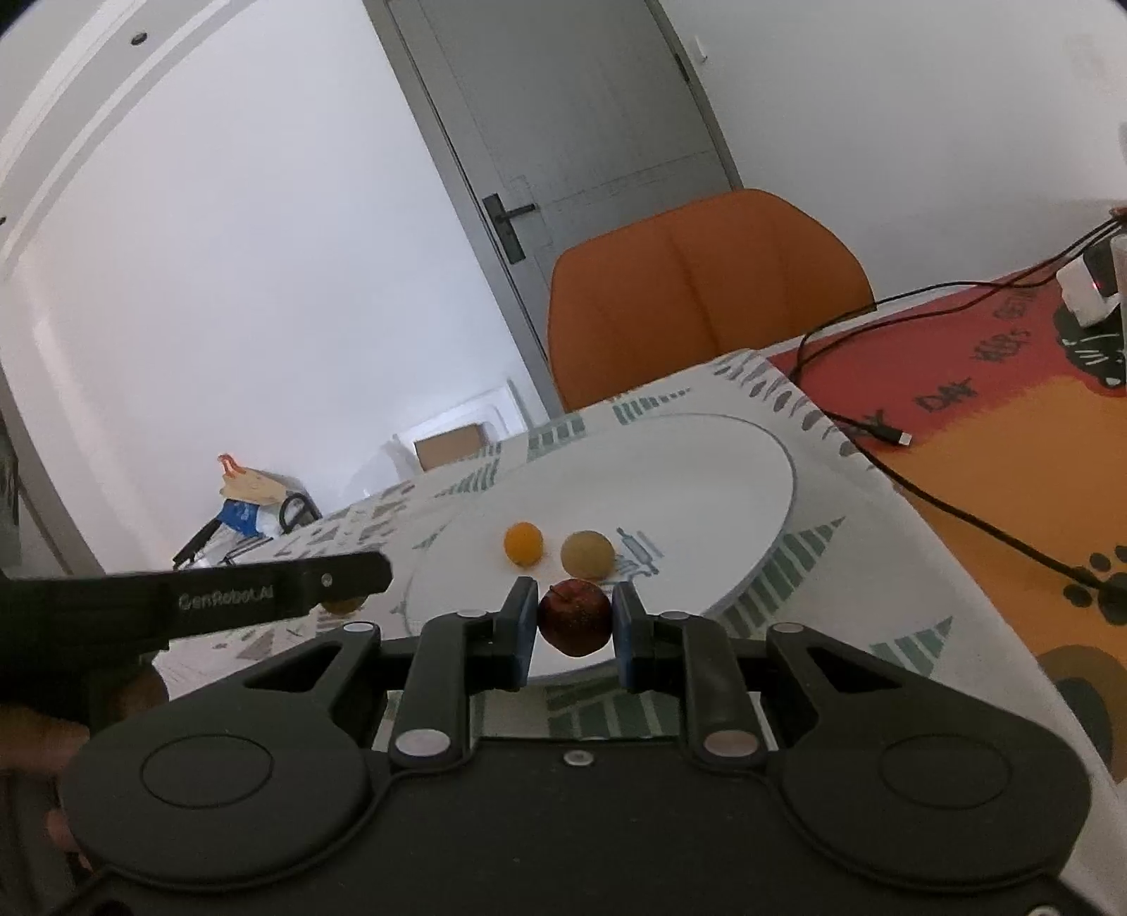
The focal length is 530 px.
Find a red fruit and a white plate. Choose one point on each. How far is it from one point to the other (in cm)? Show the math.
Red fruit: at (573, 618), depth ≈ 12.1 cm
White plate: at (690, 497), depth ≈ 29.4 cm
Difference in the image plane ≈ 6.7 cm
Depth difference = 29.4 − 12.1 = 17.3 cm
Distance = √(difference in the image plane² + depth difference²) = √(6.7² + 17.3²) = 18.6 cm
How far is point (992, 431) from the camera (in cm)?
24.3
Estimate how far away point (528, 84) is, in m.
1.360
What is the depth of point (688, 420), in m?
0.321
